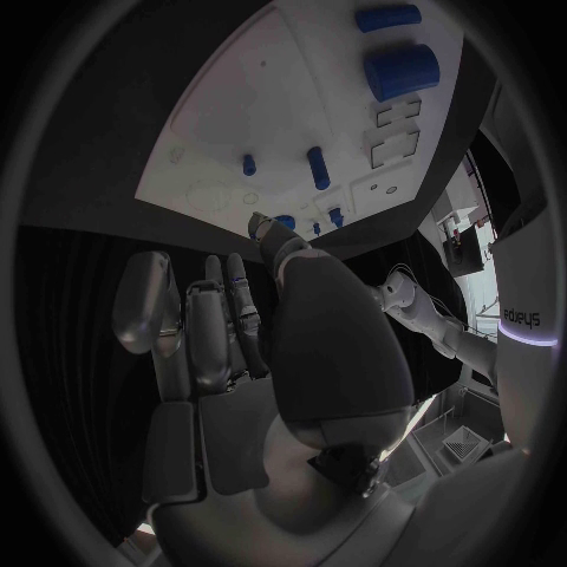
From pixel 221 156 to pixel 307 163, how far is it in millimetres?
96

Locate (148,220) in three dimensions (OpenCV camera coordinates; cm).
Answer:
(-20.6, -7.9, 19.2)

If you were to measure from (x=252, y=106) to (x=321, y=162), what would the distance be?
0.081m

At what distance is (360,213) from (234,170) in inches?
11.69

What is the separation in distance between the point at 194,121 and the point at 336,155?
0.165 m

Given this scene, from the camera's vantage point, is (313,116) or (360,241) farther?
(360,241)

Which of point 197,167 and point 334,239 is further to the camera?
point 334,239

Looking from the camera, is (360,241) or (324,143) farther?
(360,241)

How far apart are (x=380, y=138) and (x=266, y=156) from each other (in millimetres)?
131

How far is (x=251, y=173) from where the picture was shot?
0.465ft

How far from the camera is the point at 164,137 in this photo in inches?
4.02

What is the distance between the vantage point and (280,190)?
0.208 m

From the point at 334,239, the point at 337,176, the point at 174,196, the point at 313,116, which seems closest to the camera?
the point at 313,116

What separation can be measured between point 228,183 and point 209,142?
0.236 ft

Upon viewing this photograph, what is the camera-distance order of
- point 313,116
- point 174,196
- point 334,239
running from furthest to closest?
point 334,239
point 174,196
point 313,116

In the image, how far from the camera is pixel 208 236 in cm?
29.7

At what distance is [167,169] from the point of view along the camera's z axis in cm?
13.3

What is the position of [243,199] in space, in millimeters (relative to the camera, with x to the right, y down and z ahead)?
(-53, -99, 220)

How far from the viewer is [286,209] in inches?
10.67

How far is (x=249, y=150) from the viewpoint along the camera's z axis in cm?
13.4

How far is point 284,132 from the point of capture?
0.123m

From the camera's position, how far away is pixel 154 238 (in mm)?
236

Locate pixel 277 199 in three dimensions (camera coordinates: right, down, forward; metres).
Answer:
(-0.004, -0.106, 0.239)
